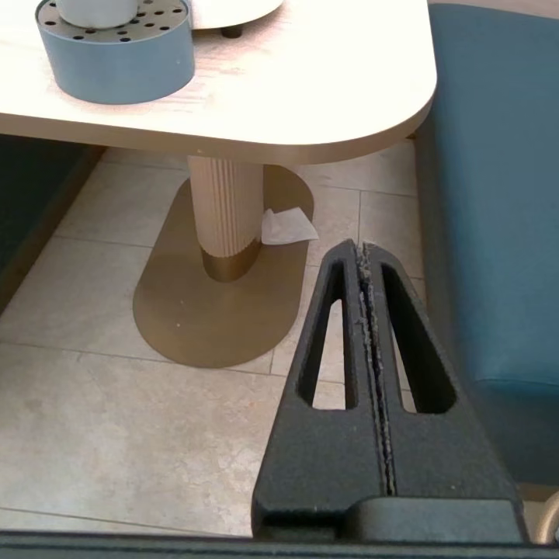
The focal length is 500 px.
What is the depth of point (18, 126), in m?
0.39
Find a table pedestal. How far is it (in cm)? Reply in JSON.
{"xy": [219, 284], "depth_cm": 117.7}
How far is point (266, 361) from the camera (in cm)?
106.2
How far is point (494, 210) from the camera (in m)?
0.79
